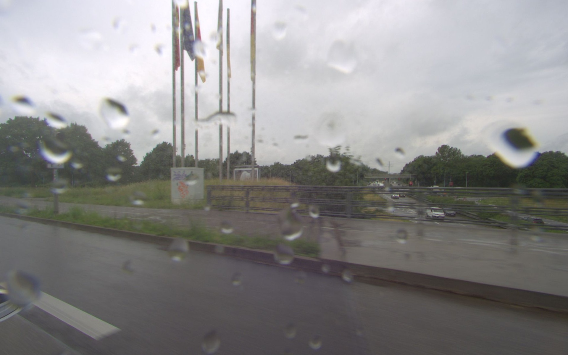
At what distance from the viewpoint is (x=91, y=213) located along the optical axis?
10.7 metres

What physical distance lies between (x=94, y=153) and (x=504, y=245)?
229 ft

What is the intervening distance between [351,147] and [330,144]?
1147 millimetres

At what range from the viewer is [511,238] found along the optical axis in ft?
21.8

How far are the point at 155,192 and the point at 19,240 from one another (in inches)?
449

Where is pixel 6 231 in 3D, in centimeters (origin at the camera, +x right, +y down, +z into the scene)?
(-875, 147, 914)

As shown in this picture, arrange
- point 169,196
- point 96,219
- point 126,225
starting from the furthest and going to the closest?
1. point 169,196
2. point 96,219
3. point 126,225

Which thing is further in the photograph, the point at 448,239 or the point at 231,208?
the point at 231,208

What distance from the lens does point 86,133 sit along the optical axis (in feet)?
205

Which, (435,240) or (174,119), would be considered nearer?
(435,240)

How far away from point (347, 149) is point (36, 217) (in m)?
13.7

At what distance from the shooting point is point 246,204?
12001mm

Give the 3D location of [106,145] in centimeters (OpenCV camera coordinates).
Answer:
(-4197, -861, 6863)

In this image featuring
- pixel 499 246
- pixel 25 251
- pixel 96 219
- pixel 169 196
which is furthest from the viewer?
pixel 169 196

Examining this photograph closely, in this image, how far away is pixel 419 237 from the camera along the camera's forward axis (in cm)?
685

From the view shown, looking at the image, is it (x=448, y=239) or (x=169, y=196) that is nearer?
(x=448, y=239)

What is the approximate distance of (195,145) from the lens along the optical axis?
3203 cm

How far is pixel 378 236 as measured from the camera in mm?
6928

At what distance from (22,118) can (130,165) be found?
76.9ft

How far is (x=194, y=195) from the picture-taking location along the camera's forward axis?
1580 centimetres

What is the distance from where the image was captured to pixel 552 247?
5856mm

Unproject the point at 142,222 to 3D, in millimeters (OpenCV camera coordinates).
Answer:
(-4258, 1140, 8714)

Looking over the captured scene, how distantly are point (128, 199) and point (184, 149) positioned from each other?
8.83m
